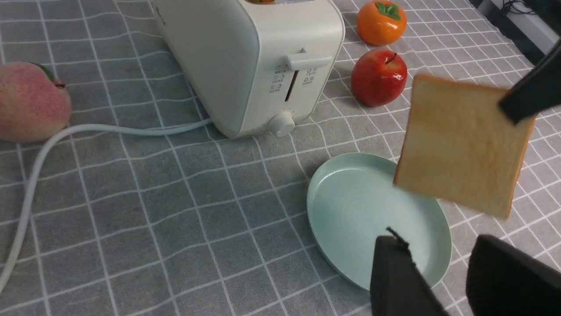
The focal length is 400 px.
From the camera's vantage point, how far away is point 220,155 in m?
0.459

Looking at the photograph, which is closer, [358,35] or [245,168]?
[245,168]

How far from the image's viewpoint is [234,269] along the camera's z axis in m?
0.389

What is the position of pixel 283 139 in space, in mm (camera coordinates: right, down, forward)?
(3, -23, 507)

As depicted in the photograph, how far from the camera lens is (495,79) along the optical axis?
81.5 centimetres

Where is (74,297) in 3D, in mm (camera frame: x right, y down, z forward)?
(-170, 116, 330)

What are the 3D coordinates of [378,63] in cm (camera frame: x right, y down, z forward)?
(13.8, -13.3, 56.2)

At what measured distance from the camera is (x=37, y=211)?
36.1 centimetres

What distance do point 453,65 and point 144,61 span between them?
599 millimetres

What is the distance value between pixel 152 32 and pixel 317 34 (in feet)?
0.851

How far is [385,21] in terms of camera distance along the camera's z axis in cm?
66.6

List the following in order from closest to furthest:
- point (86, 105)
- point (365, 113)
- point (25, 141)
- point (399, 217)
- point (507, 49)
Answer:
point (25, 141), point (86, 105), point (399, 217), point (365, 113), point (507, 49)

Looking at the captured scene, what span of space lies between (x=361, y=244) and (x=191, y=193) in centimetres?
20.0

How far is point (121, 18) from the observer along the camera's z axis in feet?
1.773

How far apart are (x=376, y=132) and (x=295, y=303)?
0.295 meters

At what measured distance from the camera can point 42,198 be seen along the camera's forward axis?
0.368 meters

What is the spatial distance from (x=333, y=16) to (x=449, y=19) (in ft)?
2.056

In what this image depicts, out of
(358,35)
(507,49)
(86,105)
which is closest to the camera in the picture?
(86,105)

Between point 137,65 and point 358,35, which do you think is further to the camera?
point 358,35

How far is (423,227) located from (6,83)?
1.551 ft

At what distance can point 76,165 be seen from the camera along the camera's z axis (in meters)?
0.397

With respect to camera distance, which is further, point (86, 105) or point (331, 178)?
point (331, 178)

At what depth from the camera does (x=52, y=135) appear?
39.5 centimetres
